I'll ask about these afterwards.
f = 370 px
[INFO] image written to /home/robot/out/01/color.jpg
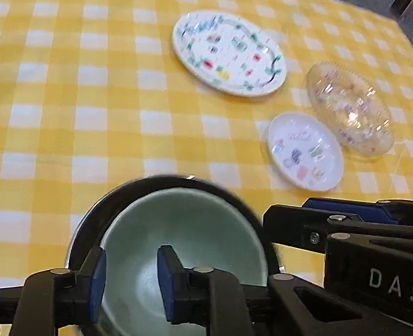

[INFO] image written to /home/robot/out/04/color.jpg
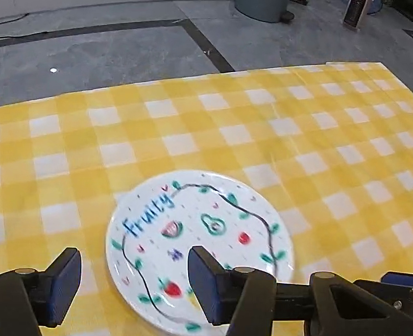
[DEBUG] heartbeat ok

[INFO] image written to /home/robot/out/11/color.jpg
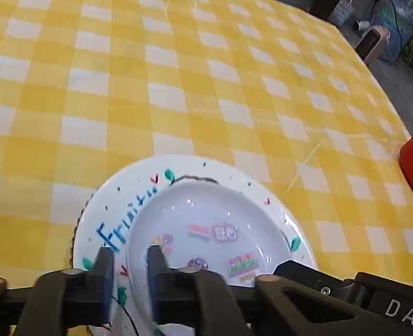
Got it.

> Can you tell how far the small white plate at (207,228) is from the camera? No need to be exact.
205 millimeters
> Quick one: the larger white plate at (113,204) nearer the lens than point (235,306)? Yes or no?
no
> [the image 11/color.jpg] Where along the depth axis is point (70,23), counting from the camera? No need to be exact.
301 millimeters
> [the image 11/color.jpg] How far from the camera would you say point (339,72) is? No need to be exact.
499 millimeters
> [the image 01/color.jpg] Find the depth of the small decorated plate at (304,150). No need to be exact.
391 millimeters
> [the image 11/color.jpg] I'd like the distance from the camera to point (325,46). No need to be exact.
542 millimeters
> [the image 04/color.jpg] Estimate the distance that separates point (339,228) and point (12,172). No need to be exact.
303 millimeters
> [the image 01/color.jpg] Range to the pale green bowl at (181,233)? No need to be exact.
210 millimeters
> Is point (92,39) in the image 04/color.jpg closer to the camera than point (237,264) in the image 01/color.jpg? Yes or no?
no
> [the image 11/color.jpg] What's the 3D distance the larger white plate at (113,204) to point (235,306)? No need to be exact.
115 millimeters
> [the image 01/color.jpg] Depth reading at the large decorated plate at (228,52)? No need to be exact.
428 millimeters
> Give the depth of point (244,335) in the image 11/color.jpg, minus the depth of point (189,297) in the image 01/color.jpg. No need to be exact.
-29 millimeters
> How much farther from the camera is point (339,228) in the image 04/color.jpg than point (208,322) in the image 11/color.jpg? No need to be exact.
252 millimeters
